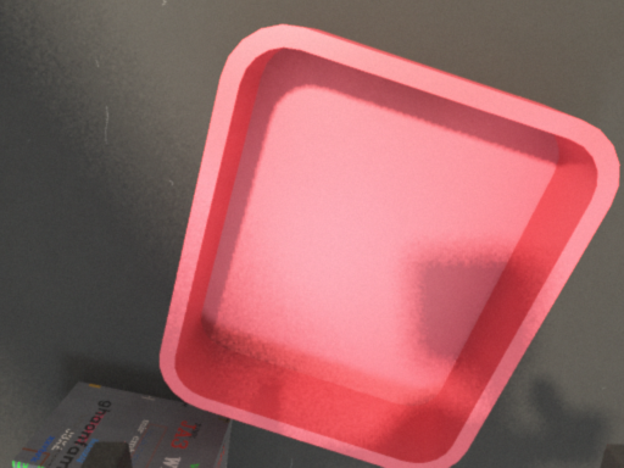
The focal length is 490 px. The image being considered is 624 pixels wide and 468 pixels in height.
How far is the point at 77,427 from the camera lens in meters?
0.266

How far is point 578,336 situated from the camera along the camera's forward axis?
0.825 ft

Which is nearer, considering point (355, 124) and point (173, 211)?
point (355, 124)

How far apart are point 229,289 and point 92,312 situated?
3.31 inches

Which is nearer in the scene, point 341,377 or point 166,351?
point 166,351

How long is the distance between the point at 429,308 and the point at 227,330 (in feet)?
0.356

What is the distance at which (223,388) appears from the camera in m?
0.246

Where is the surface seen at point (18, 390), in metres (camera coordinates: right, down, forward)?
(-0.181, 0.097, 0.306)

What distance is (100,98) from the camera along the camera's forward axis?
0.232 m

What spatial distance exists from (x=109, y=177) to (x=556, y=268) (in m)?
0.208

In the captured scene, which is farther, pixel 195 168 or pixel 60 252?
pixel 60 252

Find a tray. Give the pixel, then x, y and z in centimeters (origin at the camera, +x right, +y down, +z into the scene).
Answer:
[373, 246], at (3.0, 0.6, 24.2)

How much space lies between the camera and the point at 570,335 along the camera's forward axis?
252mm

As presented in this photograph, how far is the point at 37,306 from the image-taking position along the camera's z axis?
0.920 ft

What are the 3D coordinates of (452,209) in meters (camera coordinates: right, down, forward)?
(0.066, -0.012, 0.230)

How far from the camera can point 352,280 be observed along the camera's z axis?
25.0 cm

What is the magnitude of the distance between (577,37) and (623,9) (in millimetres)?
19

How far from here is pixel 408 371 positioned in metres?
0.266
